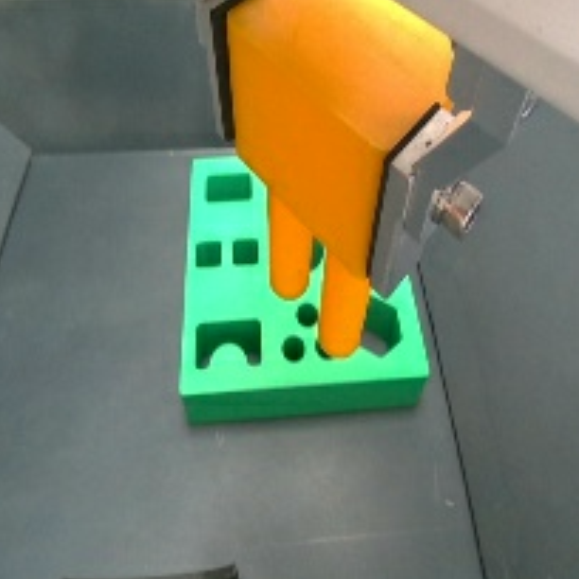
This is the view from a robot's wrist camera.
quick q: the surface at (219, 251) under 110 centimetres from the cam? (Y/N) Y
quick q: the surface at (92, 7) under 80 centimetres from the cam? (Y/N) Y
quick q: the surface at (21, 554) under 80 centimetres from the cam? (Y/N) Y
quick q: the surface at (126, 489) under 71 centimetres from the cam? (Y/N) Y
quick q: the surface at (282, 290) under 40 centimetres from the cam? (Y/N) Y
